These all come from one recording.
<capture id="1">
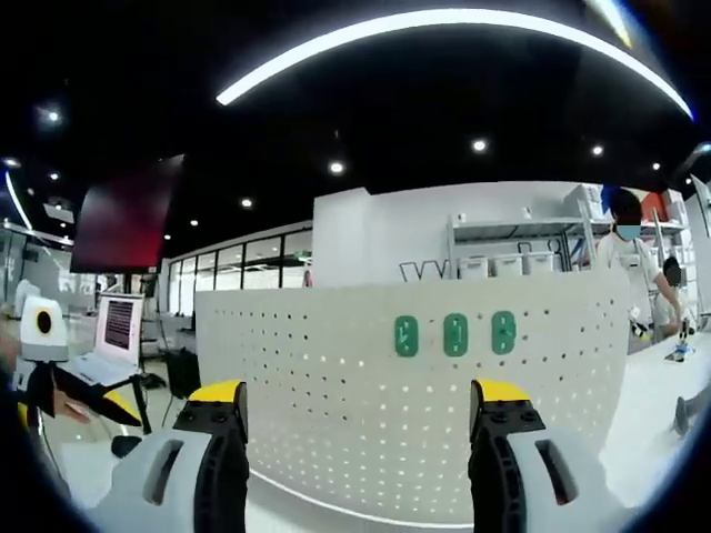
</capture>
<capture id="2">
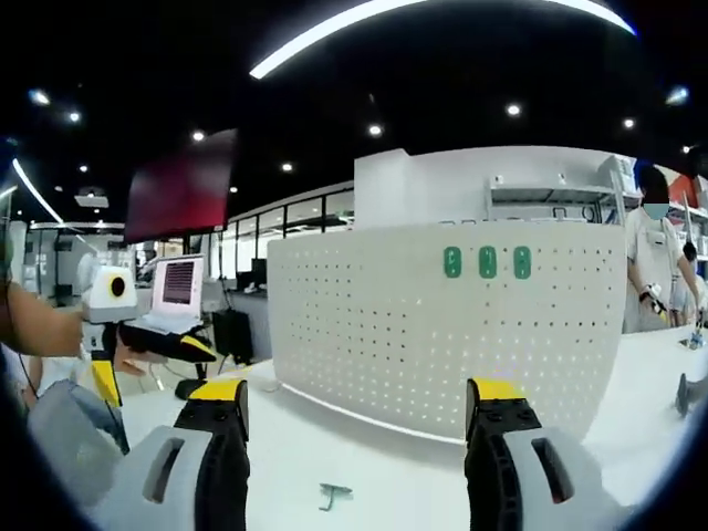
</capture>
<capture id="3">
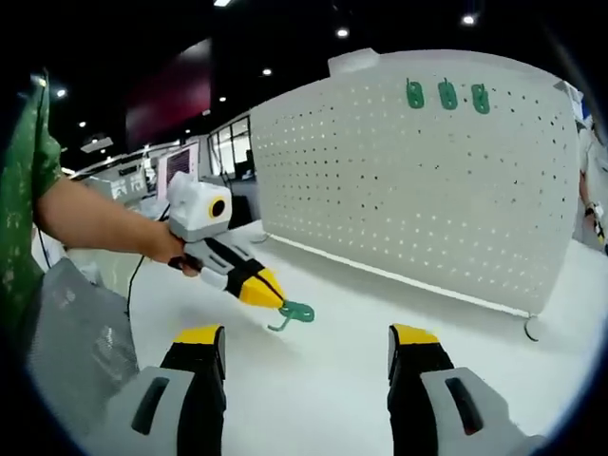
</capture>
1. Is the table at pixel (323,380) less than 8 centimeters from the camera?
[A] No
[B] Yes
A
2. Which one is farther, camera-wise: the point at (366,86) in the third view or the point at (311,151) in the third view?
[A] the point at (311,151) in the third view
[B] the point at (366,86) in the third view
A
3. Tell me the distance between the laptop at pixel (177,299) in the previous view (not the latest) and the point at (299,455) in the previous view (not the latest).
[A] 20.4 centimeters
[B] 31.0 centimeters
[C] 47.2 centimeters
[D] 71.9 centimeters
D
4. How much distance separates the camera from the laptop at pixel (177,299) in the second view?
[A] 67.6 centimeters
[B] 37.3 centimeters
A
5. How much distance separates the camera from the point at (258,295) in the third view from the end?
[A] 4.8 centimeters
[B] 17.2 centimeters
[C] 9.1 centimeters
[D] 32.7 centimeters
D
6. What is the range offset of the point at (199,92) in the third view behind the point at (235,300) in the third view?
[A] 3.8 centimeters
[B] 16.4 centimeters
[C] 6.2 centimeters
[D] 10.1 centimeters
B
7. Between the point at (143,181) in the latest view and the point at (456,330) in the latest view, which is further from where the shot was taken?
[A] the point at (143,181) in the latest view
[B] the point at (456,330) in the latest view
A
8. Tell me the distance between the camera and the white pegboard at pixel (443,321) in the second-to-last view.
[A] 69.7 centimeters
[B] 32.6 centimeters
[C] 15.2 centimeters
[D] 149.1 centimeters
B
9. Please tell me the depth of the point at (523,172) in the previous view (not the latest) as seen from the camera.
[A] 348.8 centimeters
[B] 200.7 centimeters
B
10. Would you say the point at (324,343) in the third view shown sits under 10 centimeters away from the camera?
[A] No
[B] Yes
A
